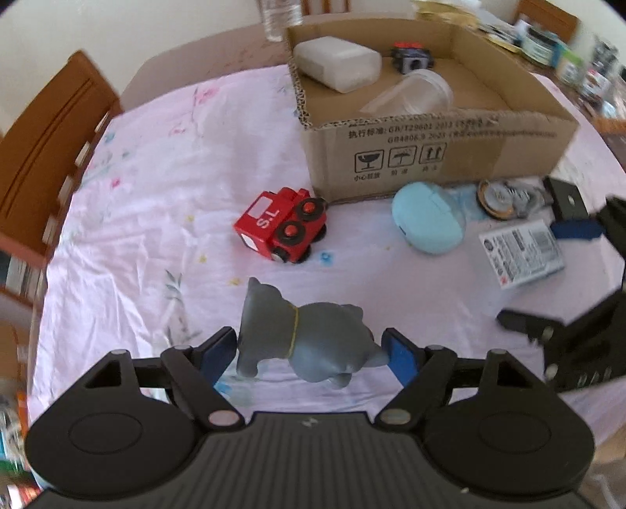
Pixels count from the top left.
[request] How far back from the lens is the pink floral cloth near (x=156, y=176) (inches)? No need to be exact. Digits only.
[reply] 10
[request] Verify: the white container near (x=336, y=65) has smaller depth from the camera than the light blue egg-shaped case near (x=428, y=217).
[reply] no
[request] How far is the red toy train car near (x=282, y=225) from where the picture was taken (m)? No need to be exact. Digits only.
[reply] 0.19
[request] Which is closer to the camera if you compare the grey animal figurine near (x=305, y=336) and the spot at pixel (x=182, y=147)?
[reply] grey animal figurine near (x=305, y=336)
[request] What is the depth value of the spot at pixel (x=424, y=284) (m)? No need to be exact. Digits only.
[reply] 0.19
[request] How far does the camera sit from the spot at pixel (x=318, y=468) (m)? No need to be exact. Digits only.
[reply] 0.04
